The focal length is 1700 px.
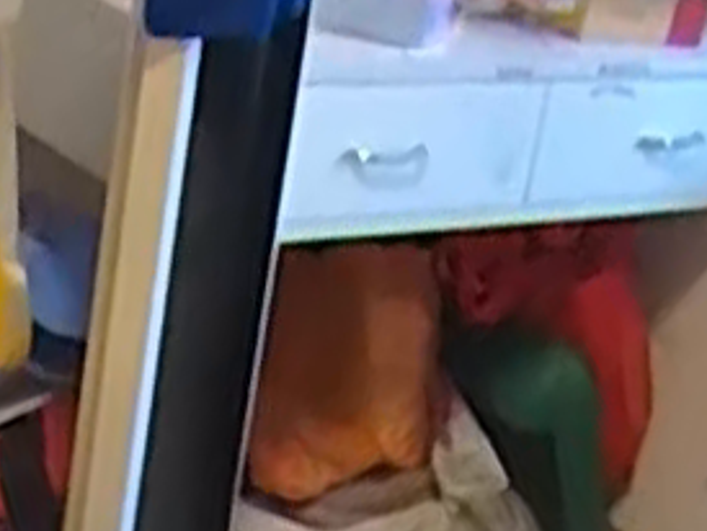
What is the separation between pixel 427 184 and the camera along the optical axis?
181.2 centimetres

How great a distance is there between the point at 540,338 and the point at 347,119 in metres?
0.621

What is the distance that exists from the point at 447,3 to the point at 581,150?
0.220 meters

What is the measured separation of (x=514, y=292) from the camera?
2176mm

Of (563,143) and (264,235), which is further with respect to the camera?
(563,143)

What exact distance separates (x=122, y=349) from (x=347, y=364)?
62.4cm

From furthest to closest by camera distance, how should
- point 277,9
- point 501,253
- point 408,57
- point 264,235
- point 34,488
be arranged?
point 501,253, point 34,488, point 408,57, point 264,235, point 277,9

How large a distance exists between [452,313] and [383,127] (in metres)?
0.478

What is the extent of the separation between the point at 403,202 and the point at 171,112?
0.439m

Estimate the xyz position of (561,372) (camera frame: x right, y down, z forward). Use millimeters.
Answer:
(269, 138, 2253)

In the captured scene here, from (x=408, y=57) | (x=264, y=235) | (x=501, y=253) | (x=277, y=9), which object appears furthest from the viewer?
(x=501, y=253)

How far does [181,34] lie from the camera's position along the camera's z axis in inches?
54.43

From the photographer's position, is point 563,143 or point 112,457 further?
point 563,143

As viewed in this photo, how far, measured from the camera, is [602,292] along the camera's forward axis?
220.6cm

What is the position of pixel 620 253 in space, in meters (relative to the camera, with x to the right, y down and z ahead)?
(0.336, -0.016, 2.180)

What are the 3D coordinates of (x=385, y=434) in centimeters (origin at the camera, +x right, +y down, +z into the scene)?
(4.0, 21.2, 216.4)

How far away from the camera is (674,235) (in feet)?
7.049

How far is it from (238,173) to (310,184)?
0.216m

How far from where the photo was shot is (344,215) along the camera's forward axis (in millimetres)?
1761

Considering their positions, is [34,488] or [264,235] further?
[34,488]

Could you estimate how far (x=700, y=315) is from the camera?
7.283ft

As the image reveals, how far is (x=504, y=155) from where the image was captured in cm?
184.8

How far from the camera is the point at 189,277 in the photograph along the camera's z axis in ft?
5.035
